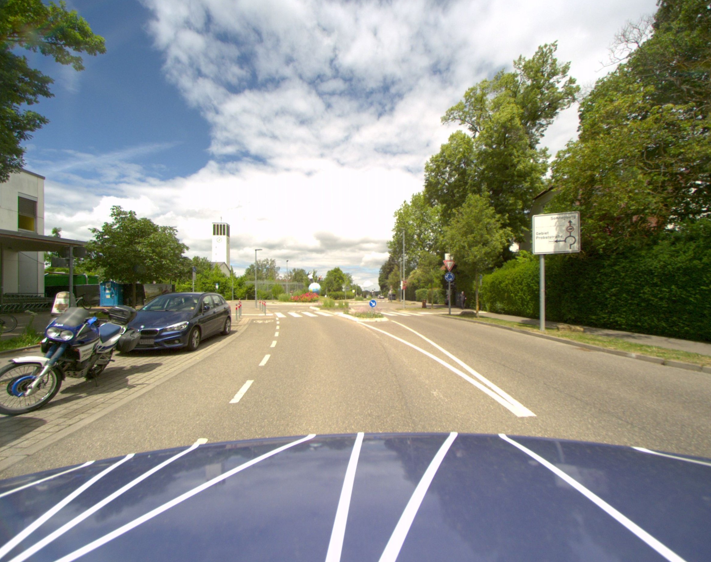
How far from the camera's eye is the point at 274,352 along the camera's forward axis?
25.6 ft

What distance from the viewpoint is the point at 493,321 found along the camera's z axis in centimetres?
1506

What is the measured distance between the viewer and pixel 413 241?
63462 mm

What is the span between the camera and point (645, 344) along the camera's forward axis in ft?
27.4

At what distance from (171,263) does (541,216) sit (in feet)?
72.5

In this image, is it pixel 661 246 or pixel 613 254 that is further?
pixel 613 254

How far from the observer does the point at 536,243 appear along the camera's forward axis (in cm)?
1053

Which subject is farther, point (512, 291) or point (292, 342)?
point (512, 291)

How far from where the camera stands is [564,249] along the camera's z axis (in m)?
10.2

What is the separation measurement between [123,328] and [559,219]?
1342 centimetres

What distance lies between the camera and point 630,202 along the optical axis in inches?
355

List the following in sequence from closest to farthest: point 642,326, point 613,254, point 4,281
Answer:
point 642,326 → point 613,254 → point 4,281

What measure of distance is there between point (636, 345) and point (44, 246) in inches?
1172

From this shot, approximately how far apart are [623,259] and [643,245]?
78cm

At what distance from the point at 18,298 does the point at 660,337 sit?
110 ft

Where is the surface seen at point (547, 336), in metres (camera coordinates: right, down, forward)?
(6.82, 1.97, 9.50)

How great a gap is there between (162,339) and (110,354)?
1722mm

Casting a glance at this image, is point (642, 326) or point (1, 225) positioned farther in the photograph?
point (1, 225)

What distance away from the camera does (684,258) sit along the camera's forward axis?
8.76m

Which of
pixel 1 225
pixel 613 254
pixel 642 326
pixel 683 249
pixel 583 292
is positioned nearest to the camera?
pixel 683 249

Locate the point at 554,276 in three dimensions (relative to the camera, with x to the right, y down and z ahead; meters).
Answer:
(10.74, -0.24, 14.59)

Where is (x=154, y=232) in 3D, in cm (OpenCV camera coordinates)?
(-1320, -316, 1865)

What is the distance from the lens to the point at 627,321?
10.5 m
